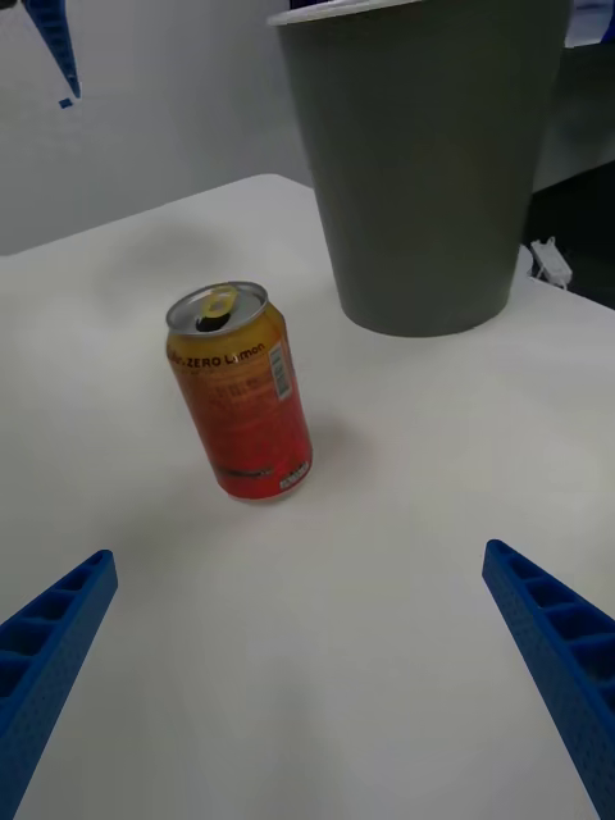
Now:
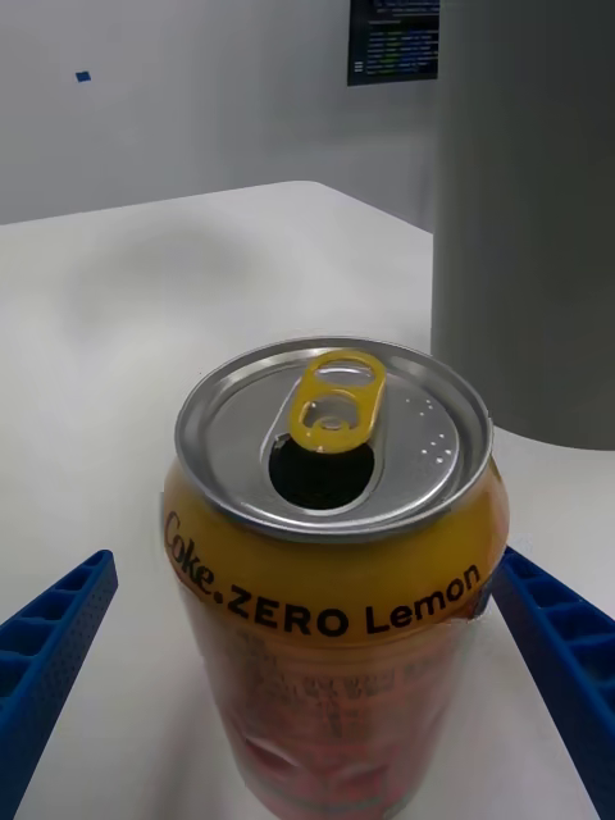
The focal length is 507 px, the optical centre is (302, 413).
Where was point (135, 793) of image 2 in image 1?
[176, 506]
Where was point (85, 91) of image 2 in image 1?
[70, 117]
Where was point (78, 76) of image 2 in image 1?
[62, 104]
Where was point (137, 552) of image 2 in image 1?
[164, 423]
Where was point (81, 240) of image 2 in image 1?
[94, 251]
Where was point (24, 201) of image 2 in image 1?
[33, 223]
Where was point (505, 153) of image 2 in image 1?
[334, 169]
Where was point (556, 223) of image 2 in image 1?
[369, 205]
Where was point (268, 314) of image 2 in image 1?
hidden
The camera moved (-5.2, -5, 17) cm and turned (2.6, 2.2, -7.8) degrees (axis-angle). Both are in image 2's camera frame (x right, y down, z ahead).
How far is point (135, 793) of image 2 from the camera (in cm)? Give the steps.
In image 1: (176, 506)
Lens distortion: too large to triangulate
Depth ≈ 14.7 cm
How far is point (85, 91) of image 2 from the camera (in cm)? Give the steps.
In image 1: (70, 117)
Lens distortion: too large to triangulate
Depth ≈ 117.4 cm
